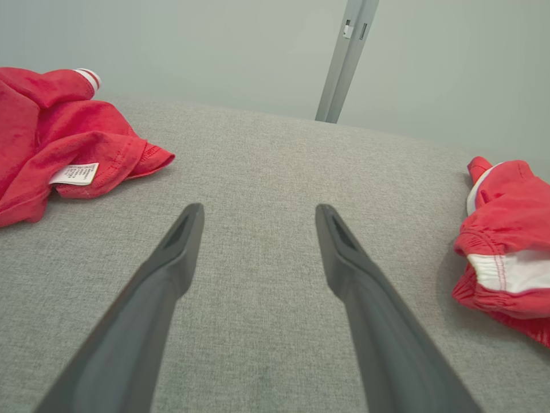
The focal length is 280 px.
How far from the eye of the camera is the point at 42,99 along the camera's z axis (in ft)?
0.724

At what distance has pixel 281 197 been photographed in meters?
0.262

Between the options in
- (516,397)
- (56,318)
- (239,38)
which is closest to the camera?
(56,318)

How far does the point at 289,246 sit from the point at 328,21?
59.5 cm

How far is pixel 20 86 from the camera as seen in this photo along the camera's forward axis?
20.3cm

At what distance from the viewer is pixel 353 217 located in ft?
0.851

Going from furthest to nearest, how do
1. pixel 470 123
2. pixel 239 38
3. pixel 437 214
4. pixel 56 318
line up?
1. pixel 470 123
2. pixel 239 38
3. pixel 437 214
4. pixel 56 318

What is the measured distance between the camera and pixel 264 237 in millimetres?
221

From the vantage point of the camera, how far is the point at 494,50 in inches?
27.15

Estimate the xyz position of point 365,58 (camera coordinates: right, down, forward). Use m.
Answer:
(0.216, -0.352, 0.671)

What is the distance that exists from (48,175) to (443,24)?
80.7 cm

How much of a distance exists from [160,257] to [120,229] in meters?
0.143

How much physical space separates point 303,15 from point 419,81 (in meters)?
0.346

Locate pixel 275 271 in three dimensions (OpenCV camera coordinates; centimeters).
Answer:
(0.0, 4.6, 20.2)

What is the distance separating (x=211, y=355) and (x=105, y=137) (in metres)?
0.180

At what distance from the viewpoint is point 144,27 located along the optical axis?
0.550 m

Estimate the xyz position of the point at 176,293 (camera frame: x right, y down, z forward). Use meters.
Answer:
(-0.029, 0.026, 0.081)

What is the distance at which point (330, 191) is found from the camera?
28.2 centimetres

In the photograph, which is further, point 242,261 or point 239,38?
point 239,38

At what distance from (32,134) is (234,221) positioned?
0.165 metres

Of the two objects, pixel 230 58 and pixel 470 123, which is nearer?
pixel 230 58

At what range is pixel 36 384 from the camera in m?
0.126

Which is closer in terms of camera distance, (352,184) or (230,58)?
(352,184)
